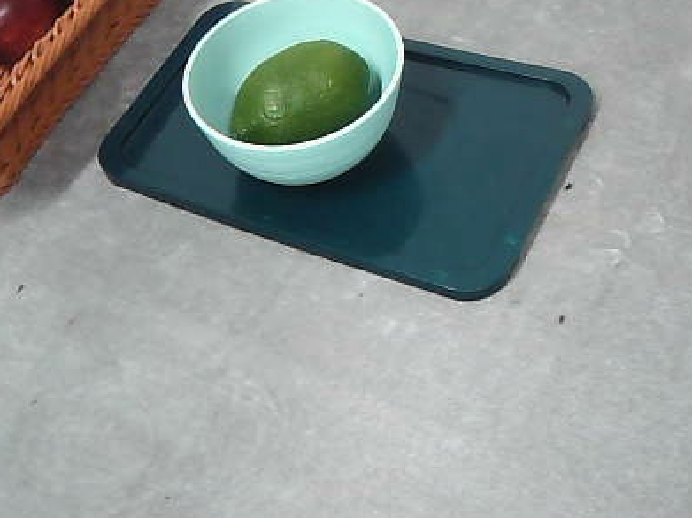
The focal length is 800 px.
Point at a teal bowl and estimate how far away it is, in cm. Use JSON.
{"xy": [287, 161], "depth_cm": 41.4}
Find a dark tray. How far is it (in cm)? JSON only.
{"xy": [498, 158], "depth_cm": 45.2}
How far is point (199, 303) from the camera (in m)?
0.438
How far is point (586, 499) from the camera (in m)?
0.355
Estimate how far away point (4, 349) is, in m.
0.440
